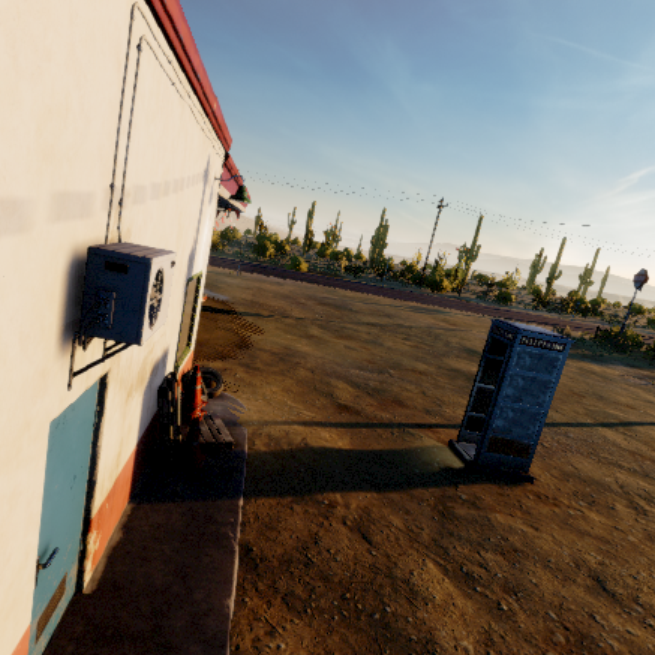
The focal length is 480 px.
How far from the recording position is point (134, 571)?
4.56 meters

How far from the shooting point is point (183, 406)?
7930 mm

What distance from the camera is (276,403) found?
33.1ft

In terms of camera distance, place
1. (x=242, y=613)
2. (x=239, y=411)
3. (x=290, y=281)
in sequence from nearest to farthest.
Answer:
(x=242, y=613) → (x=239, y=411) → (x=290, y=281)

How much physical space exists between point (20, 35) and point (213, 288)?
22.4m

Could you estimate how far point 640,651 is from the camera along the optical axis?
17.6ft

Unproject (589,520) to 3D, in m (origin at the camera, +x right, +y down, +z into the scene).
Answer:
(4.21, 3.16, 8.11)

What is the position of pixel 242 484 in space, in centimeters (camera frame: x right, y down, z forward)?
(-124, 223, 663)

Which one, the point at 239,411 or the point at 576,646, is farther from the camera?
the point at 239,411

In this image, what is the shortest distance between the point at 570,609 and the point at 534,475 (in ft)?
12.5

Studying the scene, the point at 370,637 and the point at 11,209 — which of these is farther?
the point at 370,637

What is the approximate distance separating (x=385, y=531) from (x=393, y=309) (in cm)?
2198

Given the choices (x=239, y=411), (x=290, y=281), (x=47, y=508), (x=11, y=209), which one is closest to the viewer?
(x=11, y=209)

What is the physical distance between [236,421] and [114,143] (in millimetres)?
6441

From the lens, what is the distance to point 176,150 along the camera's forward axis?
4.84 meters

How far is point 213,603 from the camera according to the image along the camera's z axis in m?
4.44

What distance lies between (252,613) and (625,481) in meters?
8.75

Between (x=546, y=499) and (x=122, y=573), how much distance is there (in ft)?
23.1

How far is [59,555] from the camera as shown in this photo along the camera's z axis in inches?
137

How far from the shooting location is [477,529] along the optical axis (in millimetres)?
6947

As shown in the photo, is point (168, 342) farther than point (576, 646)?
Yes

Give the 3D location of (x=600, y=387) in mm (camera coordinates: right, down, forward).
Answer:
(9982, 2267, 18668)

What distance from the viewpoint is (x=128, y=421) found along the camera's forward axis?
15.7ft
